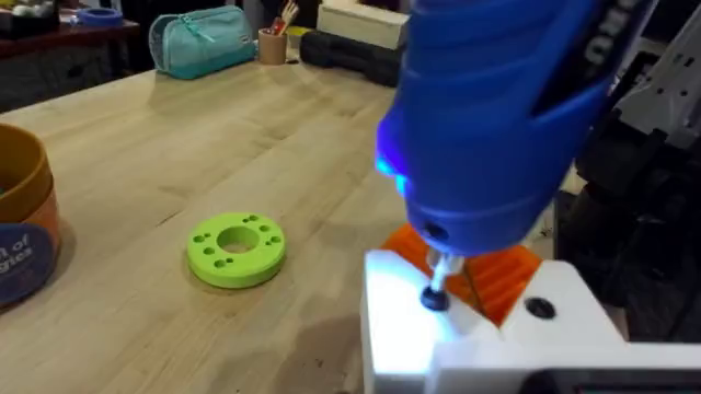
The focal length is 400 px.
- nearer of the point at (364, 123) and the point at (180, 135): The point at (180, 135)
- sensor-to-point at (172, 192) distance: 44 centimetres
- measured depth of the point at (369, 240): 42 centimetres
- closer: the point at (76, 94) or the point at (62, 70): The point at (76, 94)
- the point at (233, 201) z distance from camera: 44 centimetres
